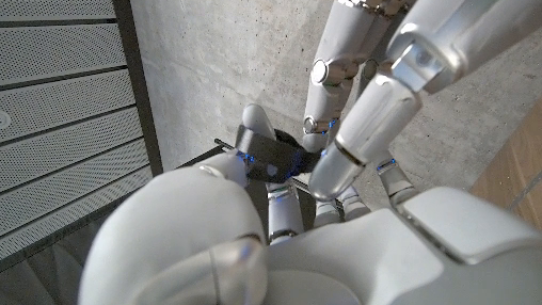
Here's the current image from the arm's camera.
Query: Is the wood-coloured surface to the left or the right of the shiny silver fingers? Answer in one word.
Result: Right
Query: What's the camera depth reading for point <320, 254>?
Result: about 6.2 cm
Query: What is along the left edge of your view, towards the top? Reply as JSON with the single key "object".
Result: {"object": "grey perforated panels"}
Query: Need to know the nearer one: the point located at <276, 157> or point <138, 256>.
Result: point <138, 256>
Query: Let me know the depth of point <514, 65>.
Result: about 48.9 cm
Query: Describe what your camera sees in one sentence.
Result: Shiny silver and white robotic fingers are gathered around a dark object, with a grey concrete-like surface behind them, perforated grey panels on the left and a bit of wood-coloured surface on the right.
